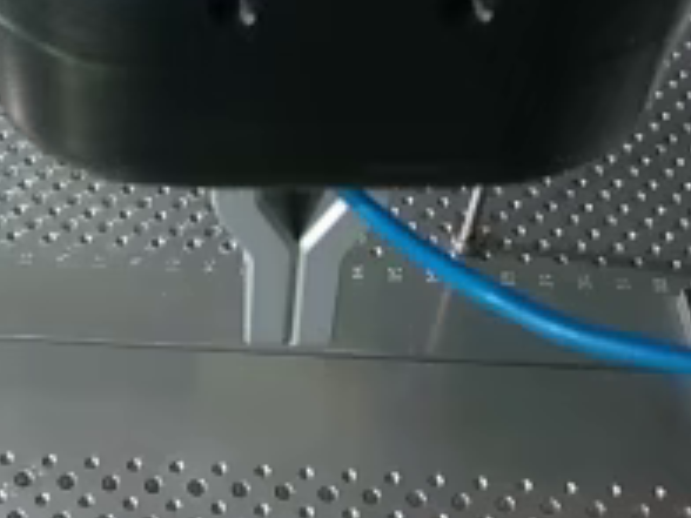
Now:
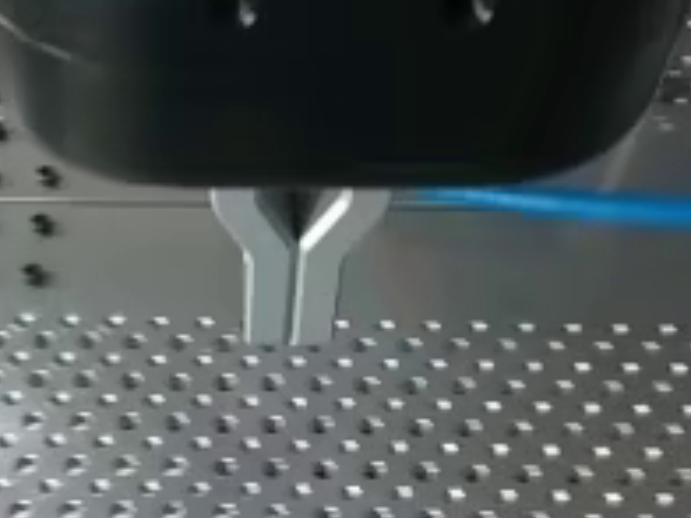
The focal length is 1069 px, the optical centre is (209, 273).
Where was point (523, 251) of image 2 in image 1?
[321, 398]
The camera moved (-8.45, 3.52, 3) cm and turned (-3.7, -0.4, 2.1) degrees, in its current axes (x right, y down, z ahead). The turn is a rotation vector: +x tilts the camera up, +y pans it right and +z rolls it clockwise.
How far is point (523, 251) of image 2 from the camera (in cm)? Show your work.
Same point in image 1: (321, 398)
Lens distortion: small
With the camera's turn undone = (321, 398) rotated by (3.7, 0.4, -2.1) degrees = (331, 324)
Shift in x = 331 - 523 = -192 px
Pixels from centre = 331 - 209 = 122 px
Depth = (focal length * move right - pixels from centre * move ahead) / shift = (1069 * (-8.45) - 122 * 3) / (-192) = (-9033.05 - 366) / (-192) = -9399.05 / (-192) = 49.0 cm
